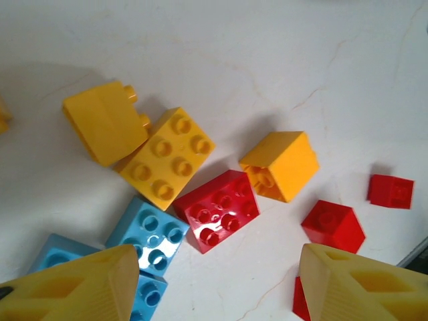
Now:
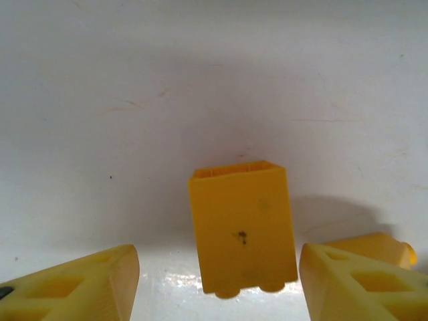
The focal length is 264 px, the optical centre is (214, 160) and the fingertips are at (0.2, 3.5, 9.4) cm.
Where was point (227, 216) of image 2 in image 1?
out of view
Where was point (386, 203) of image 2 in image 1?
[107, 60]
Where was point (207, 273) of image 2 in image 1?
out of view
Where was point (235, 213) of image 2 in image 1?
out of view
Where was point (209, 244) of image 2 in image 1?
out of view
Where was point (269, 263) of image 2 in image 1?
out of view
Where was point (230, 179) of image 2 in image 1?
out of view
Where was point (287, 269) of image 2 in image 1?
out of view
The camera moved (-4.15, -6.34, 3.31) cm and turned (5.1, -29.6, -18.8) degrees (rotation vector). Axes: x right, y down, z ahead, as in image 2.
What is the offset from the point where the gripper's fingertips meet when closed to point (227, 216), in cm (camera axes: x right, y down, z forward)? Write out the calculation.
Same point in image 1: out of view, so can't triangulate
Depth by eye ≈ 8.4 cm
Right of the camera = (x - centre x) · depth / focal length = (227 - 214) · 8.4 / 264 = 0.4 cm
Down from the camera = (y - centre y) · depth / focal length = (216 - 160) · 8.4 / 264 = 1.8 cm
From the fingertips = (right, down, depth) - fingertips = (0.4, 1.8, 8.4) - (0.2, 3.5, 9.4) = (0.2, -1.7, -1.0) cm
Between the fingers? no
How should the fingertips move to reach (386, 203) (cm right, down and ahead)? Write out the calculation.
Same point in image 1: (107, 60)
Lens distortion: small
With the camera's turn undone = (107, 60) rotated by (-5.1, 29.6, 18.8) degrees = (279, 84)
Shift in y = 84 - 203 = -119 px
Pixels from centre = 84 - 160 = -76 px
Depth = (focal length · move down - pixels from centre · move ahead) / shift = (264 · (-6.34) - (-76) · 3.31) / (-119) = (-1673.76 - (-251.56)) / (-119) = -1422.2 / (-119) = 12.0 cm
Right of the camera ≈ 8.0 cm
Down from the camera ≈ 2.0 cm
From the fingertips = (right, down, depth) - fingertips = (8.0, 2.0, 12.0) - (0.2, 3.5, 9.4) = (7.8, -1.5, 2.6) cm
Between the fingers? no
